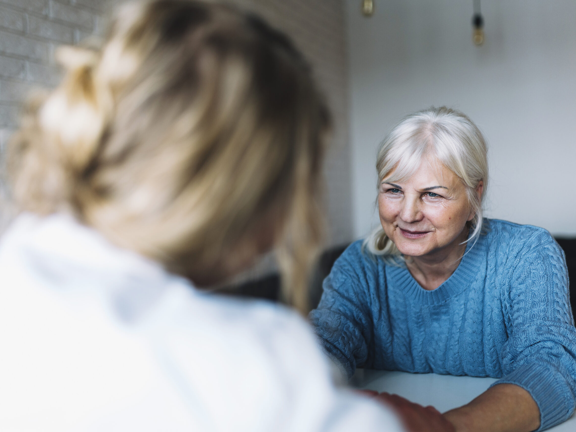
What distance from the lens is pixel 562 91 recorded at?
357 centimetres

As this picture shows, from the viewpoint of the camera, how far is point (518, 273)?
1.25 metres

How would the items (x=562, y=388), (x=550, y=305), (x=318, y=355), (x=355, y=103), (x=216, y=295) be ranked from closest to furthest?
(x=318, y=355), (x=216, y=295), (x=562, y=388), (x=550, y=305), (x=355, y=103)

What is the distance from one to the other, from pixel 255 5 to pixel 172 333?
302 cm

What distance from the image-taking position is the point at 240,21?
550mm

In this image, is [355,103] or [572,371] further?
[355,103]

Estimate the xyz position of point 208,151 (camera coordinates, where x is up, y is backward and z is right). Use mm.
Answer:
(60, -490, -74)

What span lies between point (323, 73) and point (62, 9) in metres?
2.19

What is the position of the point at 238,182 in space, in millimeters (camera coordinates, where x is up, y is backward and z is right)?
(32, -506, -48)

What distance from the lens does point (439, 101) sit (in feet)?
13.0

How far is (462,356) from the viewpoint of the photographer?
1.32 metres

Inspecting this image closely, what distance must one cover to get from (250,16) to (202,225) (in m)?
0.24

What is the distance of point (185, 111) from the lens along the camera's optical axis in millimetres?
490

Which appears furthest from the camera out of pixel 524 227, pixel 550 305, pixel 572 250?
pixel 572 250

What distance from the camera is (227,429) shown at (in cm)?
41

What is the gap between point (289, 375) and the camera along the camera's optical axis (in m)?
0.44

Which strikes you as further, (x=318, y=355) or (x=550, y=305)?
(x=550, y=305)

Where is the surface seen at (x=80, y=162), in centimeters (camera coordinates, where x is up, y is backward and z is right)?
(5, -52, -21)

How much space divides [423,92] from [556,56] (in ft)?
3.00

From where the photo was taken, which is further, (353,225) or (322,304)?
(353,225)

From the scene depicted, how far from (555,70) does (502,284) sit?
113 inches

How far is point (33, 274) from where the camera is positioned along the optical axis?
475mm

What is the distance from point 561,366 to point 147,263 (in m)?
0.85
